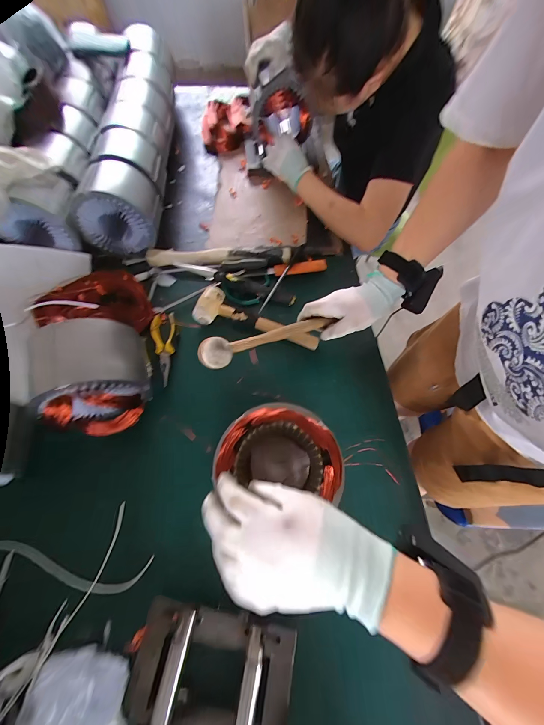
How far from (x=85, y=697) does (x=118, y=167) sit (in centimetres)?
84.6

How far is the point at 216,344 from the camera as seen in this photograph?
36.0 cm

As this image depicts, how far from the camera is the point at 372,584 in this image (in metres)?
0.21

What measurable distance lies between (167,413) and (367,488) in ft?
1.23

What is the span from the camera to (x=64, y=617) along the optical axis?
37.3 centimetres

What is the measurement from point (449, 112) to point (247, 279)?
41.4 cm

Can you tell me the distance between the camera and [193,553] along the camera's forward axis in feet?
1.34

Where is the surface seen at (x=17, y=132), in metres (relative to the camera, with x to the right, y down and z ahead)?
(-0.544, -0.492, 0.574)

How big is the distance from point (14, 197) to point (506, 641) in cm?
85.1

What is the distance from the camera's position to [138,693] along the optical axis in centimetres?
32.8

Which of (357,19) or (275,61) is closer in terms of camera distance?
(357,19)

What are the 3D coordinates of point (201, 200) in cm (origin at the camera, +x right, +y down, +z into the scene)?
(-20.3, -46.4, 76.9)

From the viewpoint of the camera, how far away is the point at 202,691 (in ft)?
1.16

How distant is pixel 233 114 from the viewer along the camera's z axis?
3.053 ft

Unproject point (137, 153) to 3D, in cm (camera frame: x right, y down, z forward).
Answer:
(-33.8, -52.8, 67.6)

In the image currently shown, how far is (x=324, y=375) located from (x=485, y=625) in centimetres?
43.2

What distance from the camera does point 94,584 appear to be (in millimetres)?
385

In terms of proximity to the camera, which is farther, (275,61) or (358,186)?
(358,186)

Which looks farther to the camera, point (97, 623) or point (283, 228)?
point (283, 228)

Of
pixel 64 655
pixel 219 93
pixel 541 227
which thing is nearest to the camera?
pixel 541 227

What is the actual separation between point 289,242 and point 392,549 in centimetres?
65.5

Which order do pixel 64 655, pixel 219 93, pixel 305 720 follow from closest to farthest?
pixel 64 655 < pixel 305 720 < pixel 219 93

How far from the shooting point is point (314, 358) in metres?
0.60
